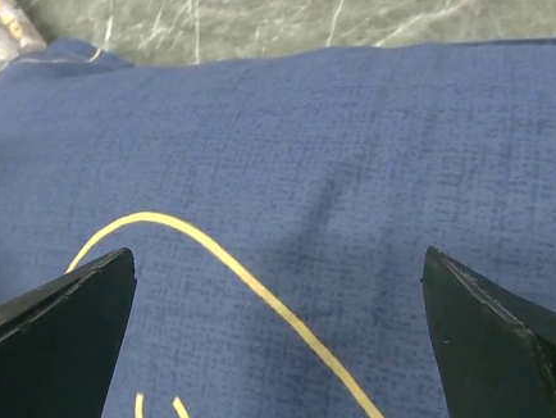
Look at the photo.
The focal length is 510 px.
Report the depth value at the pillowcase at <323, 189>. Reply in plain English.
The z-distance from the camera to the pillowcase at <323, 189> is 19.3 centimetres.
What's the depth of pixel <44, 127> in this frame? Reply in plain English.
Seen from the camera, pixel <44, 127> lies at a depth of 27.5 centimetres.
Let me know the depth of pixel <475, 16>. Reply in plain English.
Pixel <475, 16> appears at a camera distance of 41.9 centimetres.
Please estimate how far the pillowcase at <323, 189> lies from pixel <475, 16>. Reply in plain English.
The straight-line distance between the pillowcase at <323, 189> and pixel <475, 16> is 31.4 centimetres.
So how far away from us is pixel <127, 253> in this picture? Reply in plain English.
The picture puts pixel <127, 253> at a depth of 14.6 centimetres.
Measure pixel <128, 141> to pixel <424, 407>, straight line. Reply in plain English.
The distance from pixel <128, 141> to pixel <424, 407> is 17.4 centimetres.
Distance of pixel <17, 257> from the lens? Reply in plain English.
The depth of pixel <17, 257> is 24.8 centimetres.
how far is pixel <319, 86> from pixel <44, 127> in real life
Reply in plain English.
Measured point to point, pixel <44, 127> and pixel <319, 86> are 15.6 centimetres apart.
